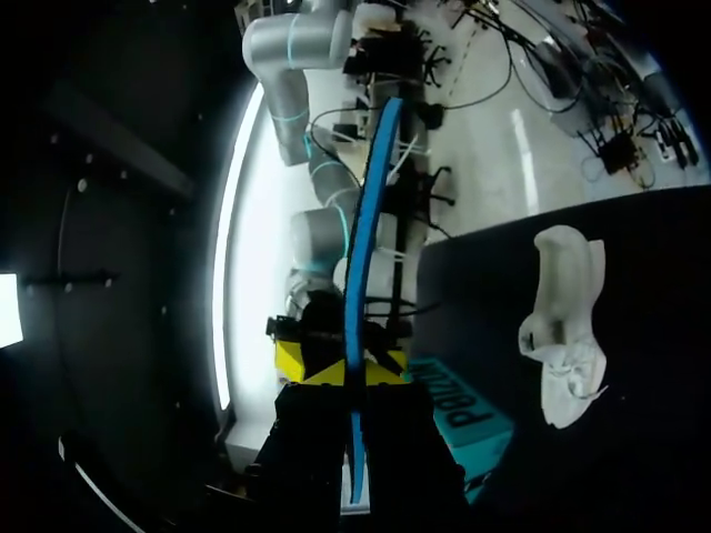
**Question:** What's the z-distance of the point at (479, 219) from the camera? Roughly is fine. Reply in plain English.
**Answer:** Depth: 1.6 metres.

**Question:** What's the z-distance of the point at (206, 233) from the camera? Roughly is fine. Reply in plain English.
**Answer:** Depth: 2.7 metres.

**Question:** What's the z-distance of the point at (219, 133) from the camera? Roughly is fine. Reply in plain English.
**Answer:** Depth: 2.6 metres.

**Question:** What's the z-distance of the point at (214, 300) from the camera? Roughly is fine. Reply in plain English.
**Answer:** Depth: 2.5 metres.

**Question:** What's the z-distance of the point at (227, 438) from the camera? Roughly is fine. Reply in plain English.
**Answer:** Depth: 2.5 metres.

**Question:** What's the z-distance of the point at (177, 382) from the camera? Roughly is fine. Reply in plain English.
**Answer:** Depth: 2.4 metres.

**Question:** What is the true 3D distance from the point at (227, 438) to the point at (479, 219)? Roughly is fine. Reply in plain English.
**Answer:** Approximately 4.2 metres.

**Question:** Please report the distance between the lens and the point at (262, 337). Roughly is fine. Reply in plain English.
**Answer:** Around 3.0 metres.

